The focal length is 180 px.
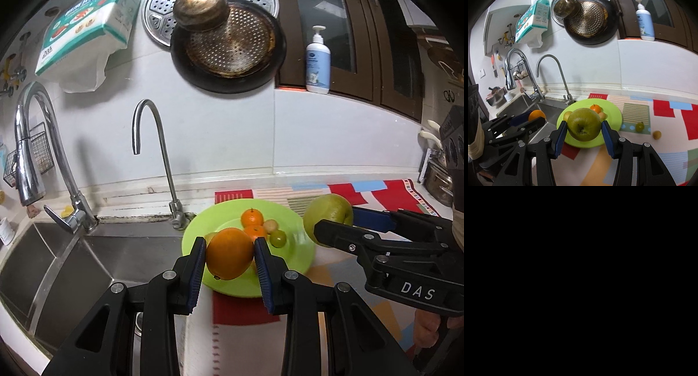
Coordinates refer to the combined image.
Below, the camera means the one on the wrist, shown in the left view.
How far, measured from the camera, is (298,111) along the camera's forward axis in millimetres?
342

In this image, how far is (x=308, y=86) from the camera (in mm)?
340

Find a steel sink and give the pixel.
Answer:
[52,257]

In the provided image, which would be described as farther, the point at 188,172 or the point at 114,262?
the point at 188,172

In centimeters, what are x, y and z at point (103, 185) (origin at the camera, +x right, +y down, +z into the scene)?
(-35.5, -3.2, 41.0)

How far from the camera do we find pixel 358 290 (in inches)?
7.32

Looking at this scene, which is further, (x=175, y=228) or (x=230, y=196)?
(x=230, y=196)

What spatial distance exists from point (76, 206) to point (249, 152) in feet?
1.468

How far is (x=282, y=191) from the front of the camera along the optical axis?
1.343ft

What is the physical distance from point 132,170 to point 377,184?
70.6 centimetres

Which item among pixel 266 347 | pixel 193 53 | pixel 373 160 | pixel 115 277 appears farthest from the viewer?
pixel 373 160

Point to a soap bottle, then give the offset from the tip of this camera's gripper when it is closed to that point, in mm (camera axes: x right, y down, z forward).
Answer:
(318, 66), offset (201, -331, 158)

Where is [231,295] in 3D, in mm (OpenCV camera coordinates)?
(1, 130, 208)

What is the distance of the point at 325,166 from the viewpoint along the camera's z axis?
41.9 centimetres

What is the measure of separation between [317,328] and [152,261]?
31.3cm

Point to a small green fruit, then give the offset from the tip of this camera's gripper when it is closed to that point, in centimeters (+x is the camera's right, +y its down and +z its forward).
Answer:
(277, 239), offset (7.6, 3.3, 13.9)

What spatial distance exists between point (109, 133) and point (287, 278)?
0.457 metres

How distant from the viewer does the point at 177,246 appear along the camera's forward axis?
12.67 inches

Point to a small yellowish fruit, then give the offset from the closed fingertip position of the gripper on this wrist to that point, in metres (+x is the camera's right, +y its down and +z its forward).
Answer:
(271, 224), offset (0.071, 0.013, 0.164)

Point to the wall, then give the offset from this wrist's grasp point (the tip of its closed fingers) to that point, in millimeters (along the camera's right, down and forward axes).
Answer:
[222,120], offset (-15, -195, 221)

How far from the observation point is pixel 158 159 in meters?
0.389

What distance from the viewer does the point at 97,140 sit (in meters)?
0.344

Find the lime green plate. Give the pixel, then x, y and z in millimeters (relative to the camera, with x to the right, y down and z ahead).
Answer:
[302, 251], at (113, 87, 253)
